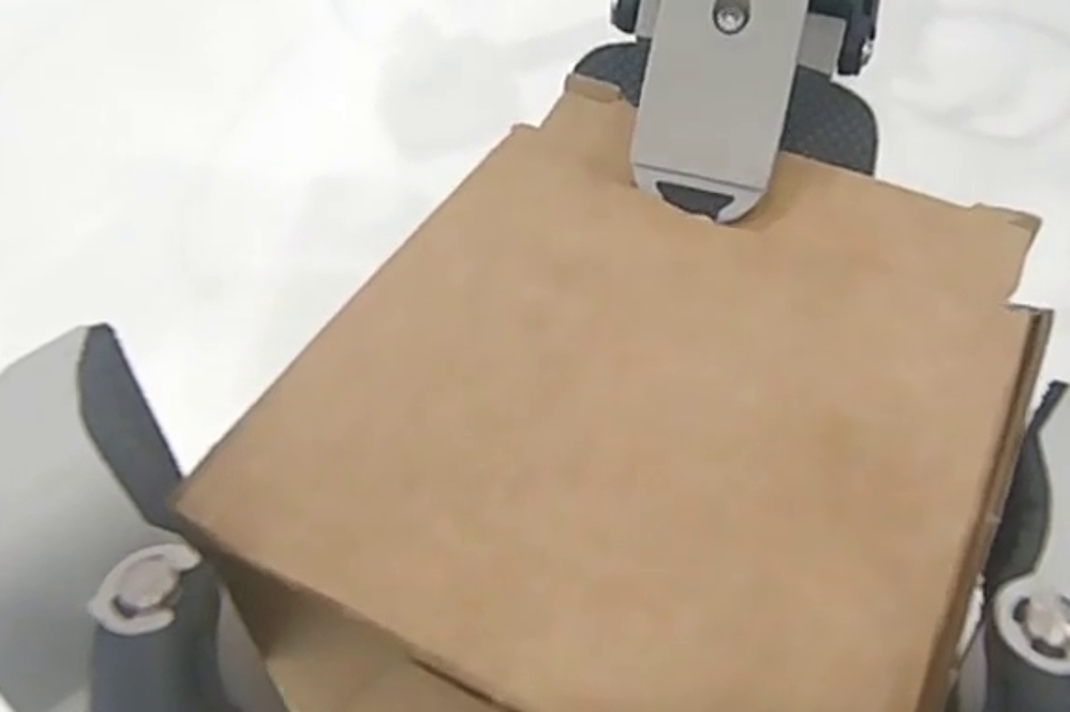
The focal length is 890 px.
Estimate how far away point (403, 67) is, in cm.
27.1
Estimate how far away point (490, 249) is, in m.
0.122
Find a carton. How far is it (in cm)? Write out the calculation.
Location: (631, 466)
Opposite edges: (266, 394), (966, 609)
Span in the image = √((966 - 266)² + (609 - 394)²) = 732 px
Actual span ≈ 8.4 cm
Depth = focal length · actual span / span in the image = 890 · 8.4 / 732 = 10.2 cm
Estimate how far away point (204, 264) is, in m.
0.225
